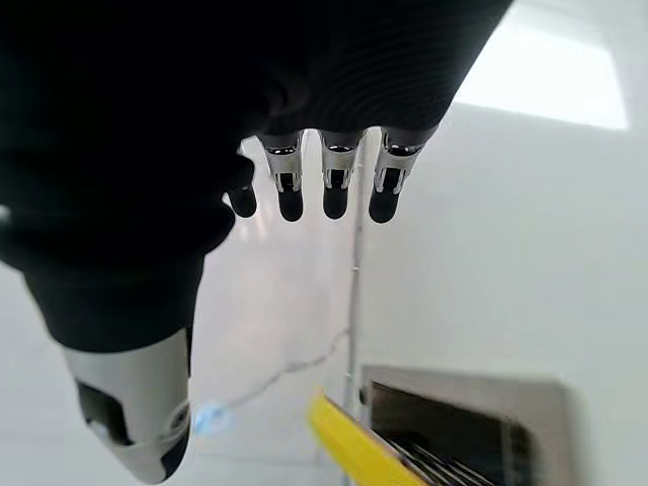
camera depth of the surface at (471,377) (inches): 8.9
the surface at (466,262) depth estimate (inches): 9.9
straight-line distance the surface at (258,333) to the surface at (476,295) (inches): 18.0
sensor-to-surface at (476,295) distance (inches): 9.1
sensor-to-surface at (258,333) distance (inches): 24.3
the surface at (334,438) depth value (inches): 10.6
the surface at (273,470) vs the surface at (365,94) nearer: surface at (365,94)
